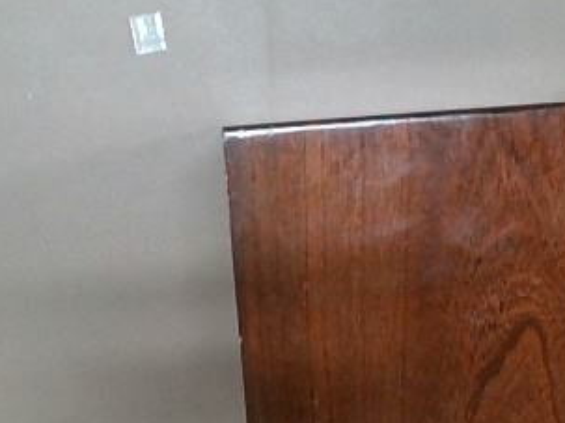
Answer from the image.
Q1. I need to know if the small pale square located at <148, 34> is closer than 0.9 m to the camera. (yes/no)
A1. Yes.

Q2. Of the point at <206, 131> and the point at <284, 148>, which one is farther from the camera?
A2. The point at <206, 131>.

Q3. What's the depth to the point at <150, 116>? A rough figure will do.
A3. 0.58 m.

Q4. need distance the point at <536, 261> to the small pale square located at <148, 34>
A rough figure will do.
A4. 0.34 m.

